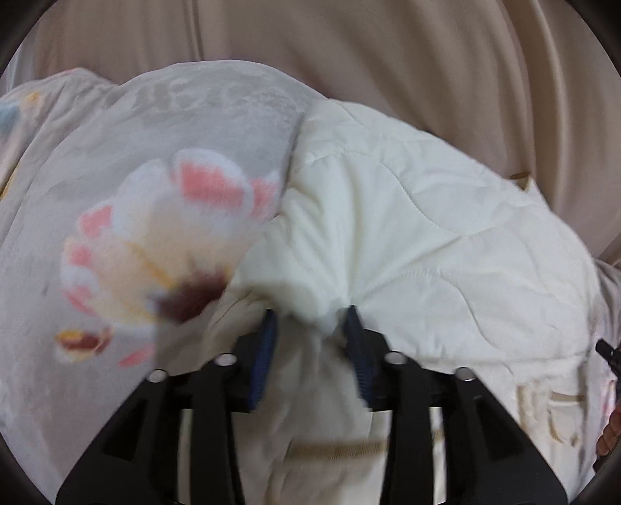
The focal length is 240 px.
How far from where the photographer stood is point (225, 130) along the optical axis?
7.69 inches

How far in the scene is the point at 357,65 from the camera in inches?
8.46

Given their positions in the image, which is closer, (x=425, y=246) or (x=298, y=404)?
(x=298, y=404)

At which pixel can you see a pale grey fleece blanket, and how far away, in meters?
(136,175), 0.163 meters

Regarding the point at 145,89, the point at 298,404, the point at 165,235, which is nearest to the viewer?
the point at 298,404

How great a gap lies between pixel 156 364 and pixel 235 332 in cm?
5.9

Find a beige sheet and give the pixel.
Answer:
[388,47]

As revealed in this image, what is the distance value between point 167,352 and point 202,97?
236 mm

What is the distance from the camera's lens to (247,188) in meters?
0.189

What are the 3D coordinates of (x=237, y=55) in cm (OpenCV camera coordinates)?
(-9.5, -25.9, 22.4)

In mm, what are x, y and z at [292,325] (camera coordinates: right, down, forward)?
(-9, 37, 120)

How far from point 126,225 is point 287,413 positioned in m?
0.172

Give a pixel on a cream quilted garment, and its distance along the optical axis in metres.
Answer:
[408,233], 0.151 metres

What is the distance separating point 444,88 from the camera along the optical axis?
19.9cm

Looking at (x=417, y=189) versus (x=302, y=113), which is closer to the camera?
(x=417, y=189)

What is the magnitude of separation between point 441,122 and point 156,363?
0.375 m

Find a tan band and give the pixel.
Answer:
(338, 449)

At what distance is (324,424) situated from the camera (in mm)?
97

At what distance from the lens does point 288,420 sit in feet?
0.315

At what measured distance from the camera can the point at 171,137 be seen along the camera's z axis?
0.179 metres

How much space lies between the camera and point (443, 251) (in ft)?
0.504
